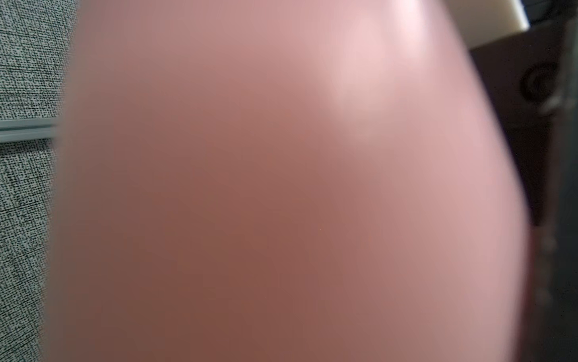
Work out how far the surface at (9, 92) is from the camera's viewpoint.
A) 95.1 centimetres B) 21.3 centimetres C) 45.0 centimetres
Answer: C
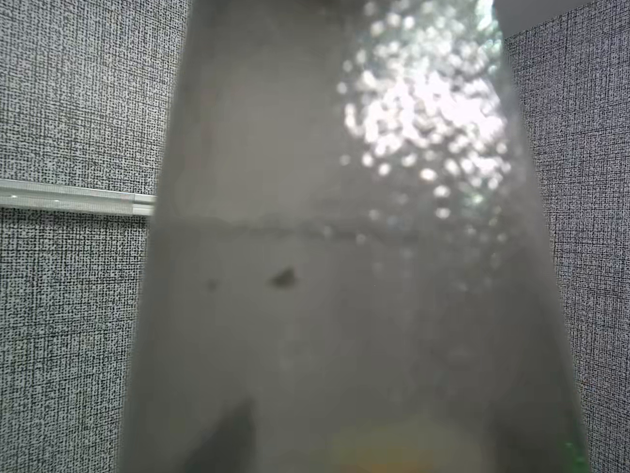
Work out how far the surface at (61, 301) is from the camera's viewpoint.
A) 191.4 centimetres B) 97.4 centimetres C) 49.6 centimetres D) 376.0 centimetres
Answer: C
